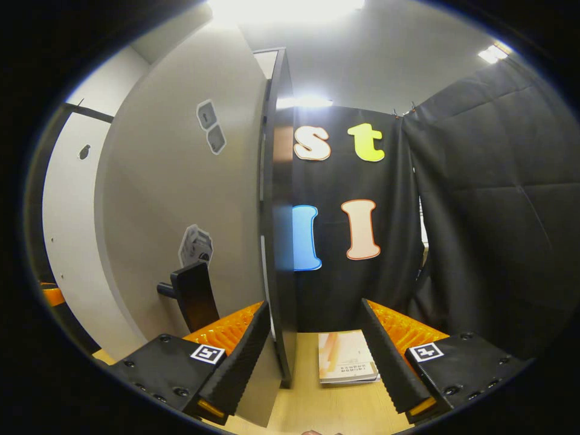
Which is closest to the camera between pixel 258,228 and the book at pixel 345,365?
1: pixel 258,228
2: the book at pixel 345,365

1: pixel 258,228

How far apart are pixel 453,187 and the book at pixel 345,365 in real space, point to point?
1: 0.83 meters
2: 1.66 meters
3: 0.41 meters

1: 0.83 meters

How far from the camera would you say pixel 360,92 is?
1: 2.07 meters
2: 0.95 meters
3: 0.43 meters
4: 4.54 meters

2: 0.95 meters

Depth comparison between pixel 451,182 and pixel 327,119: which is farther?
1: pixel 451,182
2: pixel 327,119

2: pixel 327,119

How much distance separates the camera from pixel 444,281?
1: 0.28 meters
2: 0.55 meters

2: 0.55 meters

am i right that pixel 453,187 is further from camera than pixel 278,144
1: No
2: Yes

2: Yes

